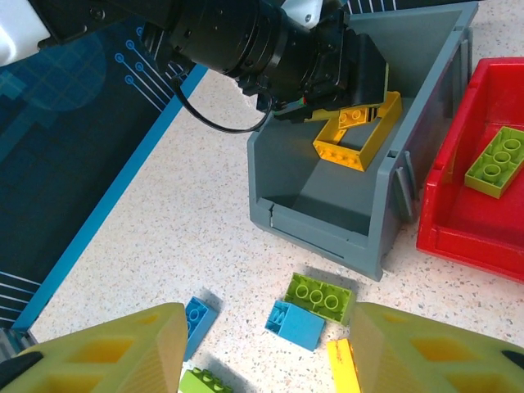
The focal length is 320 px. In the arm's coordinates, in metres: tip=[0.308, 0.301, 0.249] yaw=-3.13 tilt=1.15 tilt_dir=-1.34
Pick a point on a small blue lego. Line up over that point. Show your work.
Small blue lego: at (290, 321)
Where the gripper would land: (397, 392)
Offset right in the picture: about -0.076 m
Offset up in the picture: about 0.059 m
Picture right, in the arm's axes = (cos(yaw), sin(yaw)) = (cos(-3.13), sin(-3.13)) = (-1.000, -0.012)
Picture up, in the arm's axes = (-sin(yaw), cos(yaw)) = (0.012, -1.000)
Move = offset right * picture right + offset up * picture up = -0.076 * (-1.000, -0.012) + 0.059 * (0.012, -1.000) = (0.077, -0.058) m
New position = tip + move = (0.308, 0.301) + (0.077, -0.058) = (0.385, 0.243) m
Distance to move = sqrt(0.077^2 + (-0.058)^2) = 0.096 m
Lined up before moving (within 0.02 m)? 0.096 >= 0.02, so no
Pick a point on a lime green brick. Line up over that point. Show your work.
Lime green brick: at (330, 302)
Where the gripper would land: (397, 392)
Offset right in the picture: about -0.041 m
Offset up in the picture: about 0.075 m
Picture right, in the arm's axes = (cos(yaw), sin(yaw)) = (cos(-3.13), sin(-3.13)) = (-1.000, -0.012)
Picture up, in the arm's axes = (-sin(yaw), cos(yaw)) = (0.012, -1.000)
Move = offset right * picture right + offset up * picture up = -0.041 * (-1.000, -0.012) + 0.075 * (0.012, -1.000) = (0.042, -0.075) m
New position = tip + move = (0.308, 0.301) + (0.042, -0.075) = (0.350, 0.226) m
Distance to move = sqrt(0.042^2 + (-0.075)^2) = 0.086 m
Lined up before moving (within 0.02 m)? 0.086 >= 0.02, so no
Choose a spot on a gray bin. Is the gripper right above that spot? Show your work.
Gray bin: at (342, 213)
Where the gripper would land: (397, 392)
Offset right in the picture: about -0.016 m
Offset up in the picture: about 0.177 m
Picture right, in the arm's axes = (cos(yaw), sin(yaw)) = (cos(-3.13), sin(-3.13)) = (-1.000, -0.012)
Picture up, in the arm's axes = (-sin(yaw), cos(yaw)) = (0.012, -1.000)
Move = offset right * picture right + offset up * picture up = -0.016 * (-1.000, -0.012) + 0.177 * (0.012, -1.000) = (0.018, -0.177) m
New position = tip + move = (0.308, 0.301) + (0.018, -0.177) = (0.326, 0.124) m
Distance to move = sqrt(0.018^2 + (-0.177)^2) = 0.178 m
Lined up (within 0.02 m)? 0.178 >= 0.02, so no
